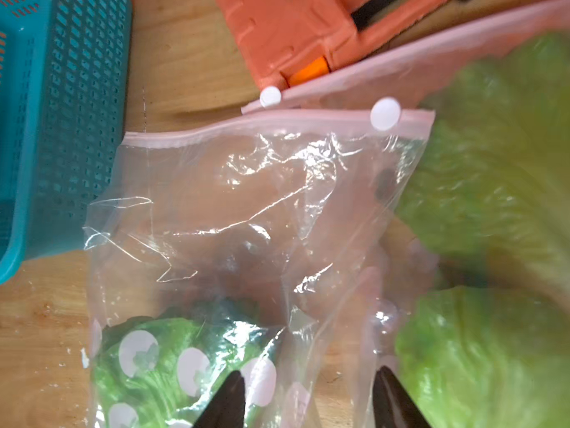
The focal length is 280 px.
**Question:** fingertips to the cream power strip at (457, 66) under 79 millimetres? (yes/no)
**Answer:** Cream power strip not found

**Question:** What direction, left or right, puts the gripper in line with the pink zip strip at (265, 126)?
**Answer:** Left

